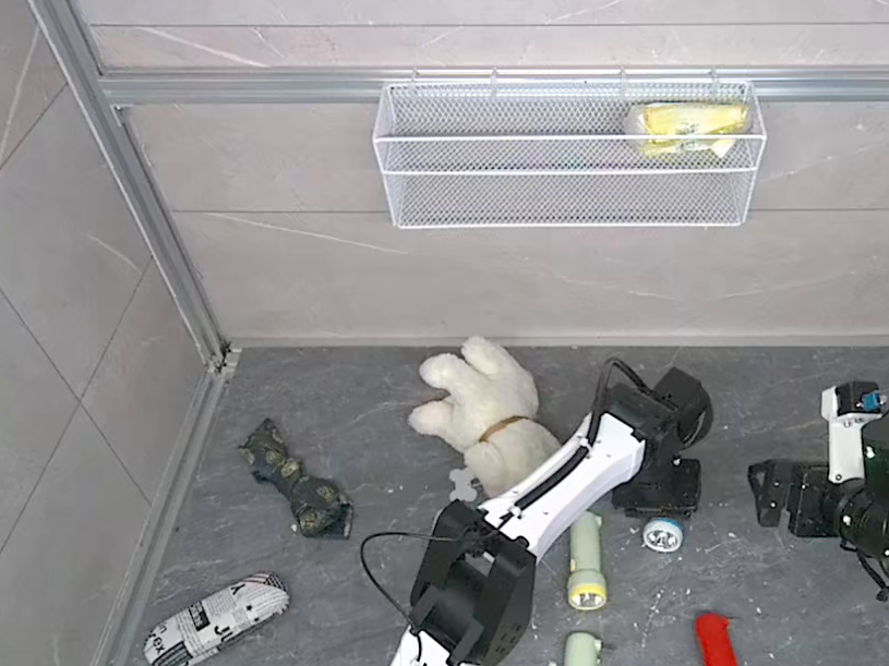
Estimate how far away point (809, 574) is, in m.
0.99
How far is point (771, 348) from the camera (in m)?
1.22
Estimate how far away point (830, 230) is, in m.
1.11
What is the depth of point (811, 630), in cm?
93.8
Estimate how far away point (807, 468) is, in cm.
72.6
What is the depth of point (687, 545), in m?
1.01
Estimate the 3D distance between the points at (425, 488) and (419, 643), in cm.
39.7
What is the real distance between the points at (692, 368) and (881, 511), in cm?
56.4
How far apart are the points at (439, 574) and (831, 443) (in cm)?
37.6
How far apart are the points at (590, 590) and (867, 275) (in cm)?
63.7
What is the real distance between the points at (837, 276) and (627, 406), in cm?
55.0
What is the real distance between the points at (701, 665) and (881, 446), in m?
0.39
